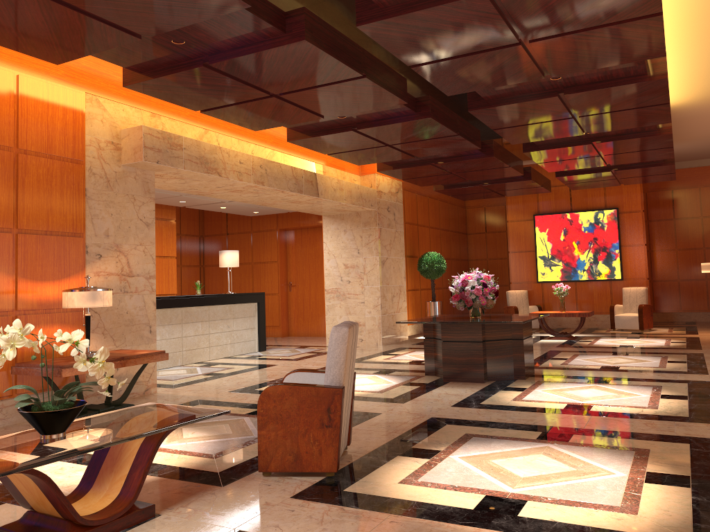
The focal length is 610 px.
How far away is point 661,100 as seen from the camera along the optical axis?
23.8ft

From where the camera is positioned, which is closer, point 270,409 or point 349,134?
point 270,409

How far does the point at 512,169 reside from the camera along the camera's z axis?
37.5ft

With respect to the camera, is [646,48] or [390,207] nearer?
[646,48]

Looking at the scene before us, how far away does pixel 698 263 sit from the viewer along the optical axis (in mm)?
15785

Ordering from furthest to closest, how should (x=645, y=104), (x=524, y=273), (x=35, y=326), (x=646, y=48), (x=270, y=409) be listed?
(x=524, y=273) → (x=645, y=104) → (x=35, y=326) → (x=646, y=48) → (x=270, y=409)

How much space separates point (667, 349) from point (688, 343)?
112cm

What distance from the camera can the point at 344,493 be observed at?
362 centimetres

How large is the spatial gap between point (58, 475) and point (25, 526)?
115 centimetres

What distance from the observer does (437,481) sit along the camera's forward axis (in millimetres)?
3782

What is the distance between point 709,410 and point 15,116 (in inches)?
281

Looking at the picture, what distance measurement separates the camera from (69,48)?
515cm

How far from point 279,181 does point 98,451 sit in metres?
6.32

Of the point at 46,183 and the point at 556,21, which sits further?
the point at 46,183

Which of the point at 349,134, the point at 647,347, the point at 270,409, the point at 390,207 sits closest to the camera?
the point at 270,409

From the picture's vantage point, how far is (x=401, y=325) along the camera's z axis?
13193 millimetres

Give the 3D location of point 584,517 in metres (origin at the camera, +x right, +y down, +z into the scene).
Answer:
(1.17, 1.41, 3.14)

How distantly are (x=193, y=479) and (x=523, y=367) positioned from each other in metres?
4.73

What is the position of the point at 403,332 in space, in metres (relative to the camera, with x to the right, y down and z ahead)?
(1.04, 1.97, 13.26)

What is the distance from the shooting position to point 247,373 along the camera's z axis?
889 cm

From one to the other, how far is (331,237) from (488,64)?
7.52 meters

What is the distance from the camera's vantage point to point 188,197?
36.8 feet

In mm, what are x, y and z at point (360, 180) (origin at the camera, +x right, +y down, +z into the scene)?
(122, -1264, 12718)
